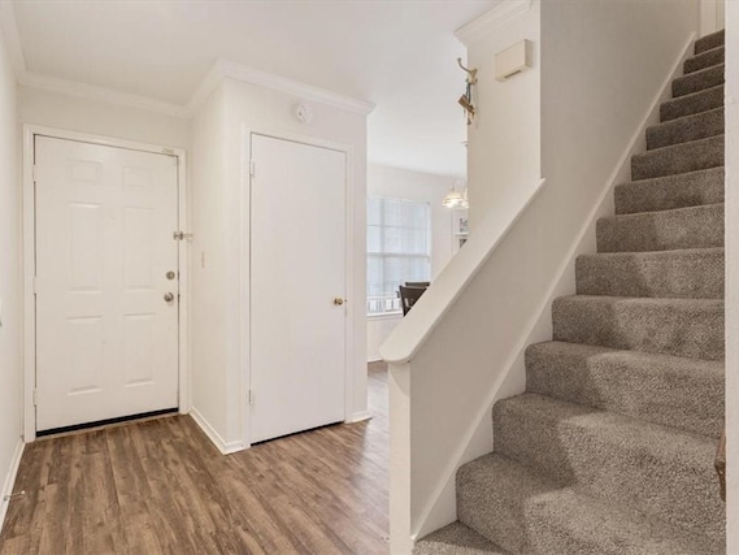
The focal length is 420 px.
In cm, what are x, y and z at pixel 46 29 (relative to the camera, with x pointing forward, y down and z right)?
(225, -136, -178)

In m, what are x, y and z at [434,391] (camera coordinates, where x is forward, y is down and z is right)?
(1.47, 0.40, 0.22)

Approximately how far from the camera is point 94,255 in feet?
9.93

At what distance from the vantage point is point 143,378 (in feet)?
10.6

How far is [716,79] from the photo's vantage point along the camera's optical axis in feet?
8.33

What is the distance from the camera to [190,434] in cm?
296

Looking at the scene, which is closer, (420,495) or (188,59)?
(420,495)

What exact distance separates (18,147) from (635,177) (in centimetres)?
390

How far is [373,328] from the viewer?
5.45 metres

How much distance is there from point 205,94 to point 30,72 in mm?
1114

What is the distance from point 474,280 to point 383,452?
159 centimetres

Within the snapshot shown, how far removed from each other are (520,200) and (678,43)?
6.78ft

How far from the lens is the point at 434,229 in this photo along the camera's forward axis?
6.17 metres

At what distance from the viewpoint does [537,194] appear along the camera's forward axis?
6.24 ft

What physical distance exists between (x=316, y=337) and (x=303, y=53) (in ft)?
6.13

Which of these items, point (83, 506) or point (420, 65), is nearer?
point (83, 506)

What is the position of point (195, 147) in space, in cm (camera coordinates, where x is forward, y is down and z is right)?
(332, -104, -140)

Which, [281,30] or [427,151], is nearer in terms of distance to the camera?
[281,30]

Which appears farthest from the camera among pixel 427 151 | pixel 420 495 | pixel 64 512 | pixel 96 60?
pixel 427 151

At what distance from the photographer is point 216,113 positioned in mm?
2834

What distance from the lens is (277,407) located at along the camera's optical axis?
114 inches

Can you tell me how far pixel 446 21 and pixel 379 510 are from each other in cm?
254

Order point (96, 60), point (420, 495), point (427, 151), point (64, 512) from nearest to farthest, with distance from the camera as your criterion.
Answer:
point (420, 495)
point (64, 512)
point (96, 60)
point (427, 151)
